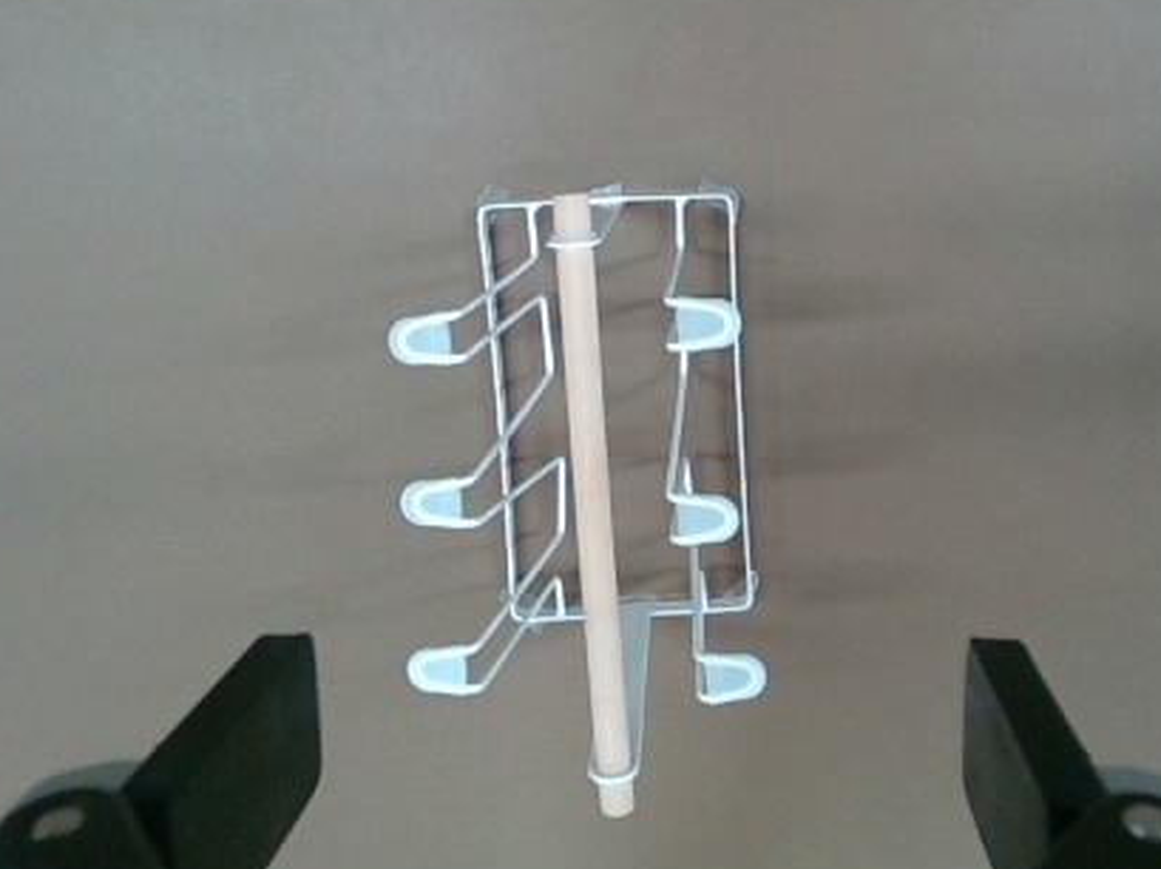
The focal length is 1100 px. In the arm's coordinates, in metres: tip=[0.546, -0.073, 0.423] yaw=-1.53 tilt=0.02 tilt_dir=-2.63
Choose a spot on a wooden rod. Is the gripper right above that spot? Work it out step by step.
Wooden rod: at (577, 296)
Going straight down, the gripper lands at: (683, 316)
Gap right in the picture ≈ -0.037 m
Gap up in the picture ≈ 0.033 m
Picture right, in the arm's axes = (cos(yaw), sin(yaw)) = (cos(-1.53), sin(-1.53)) = (0.041, -0.999)
Picture up, in the arm's axes = (-sin(yaw), cos(yaw)) = (0.999, 0.041)
Move = gap right × picture right + gap up × picture up = -0.037 × (0.041, -0.999) + 0.033 × (0.999, 0.041) = (0.031, 0.038) m
New position = tip + move = (0.546, -0.073) + (0.031, 0.038) = (0.577, -0.035) m
Length of the move = √(0.031² + 0.038²) = 0.049 m
Lined up (within 0.02 m)? 0.049 ≥ 0.02, so no
